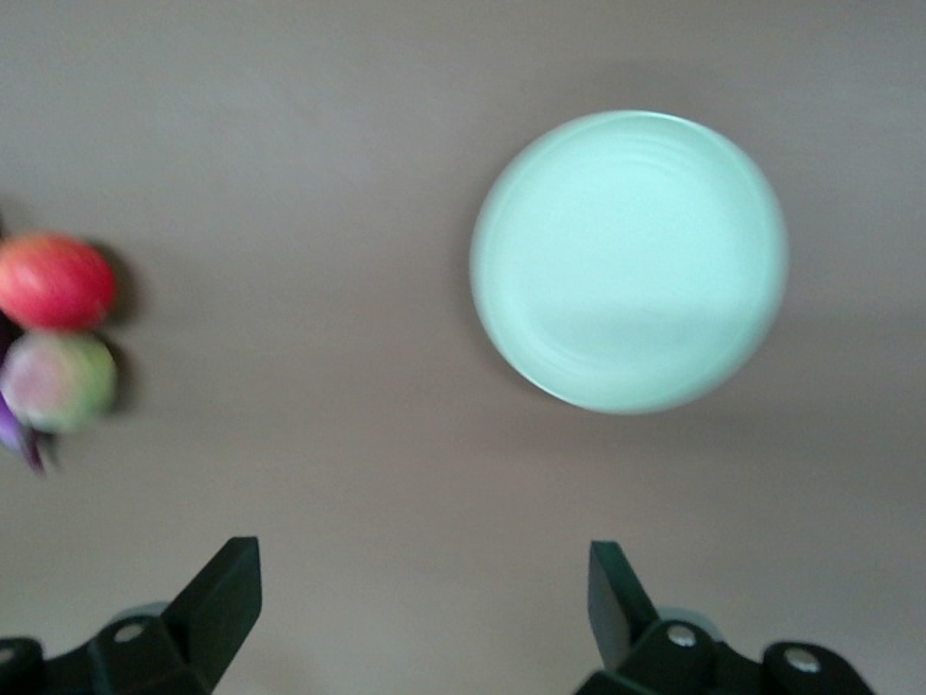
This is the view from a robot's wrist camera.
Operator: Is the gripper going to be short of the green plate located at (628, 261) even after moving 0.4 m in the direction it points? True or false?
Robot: False
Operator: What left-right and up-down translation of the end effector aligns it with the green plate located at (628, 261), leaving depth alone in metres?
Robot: I'd say 0.138 m to the right and 0.096 m up.
